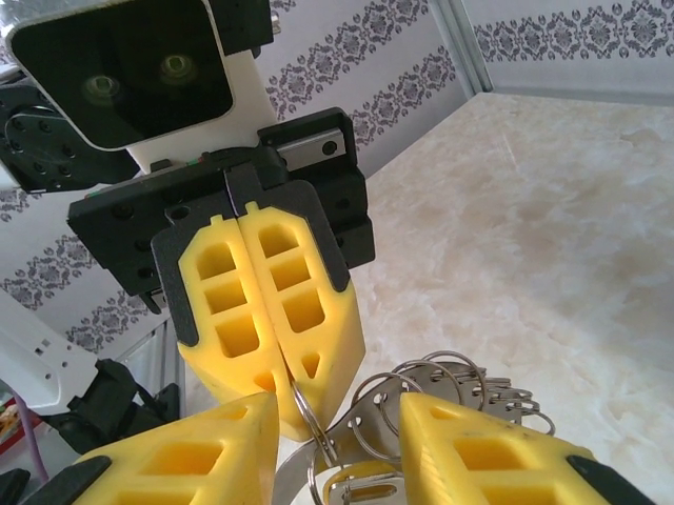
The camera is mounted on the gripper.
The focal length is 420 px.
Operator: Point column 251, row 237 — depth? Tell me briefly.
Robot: Point column 251, row 237 is at a depth of 12.4 cm.
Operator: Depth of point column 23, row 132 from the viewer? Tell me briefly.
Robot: The depth at point column 23, row 132 is 19.6 cm.
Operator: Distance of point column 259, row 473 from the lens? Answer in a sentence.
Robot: The distance between the lens and point column 259, row 473 is 7.6 cm.
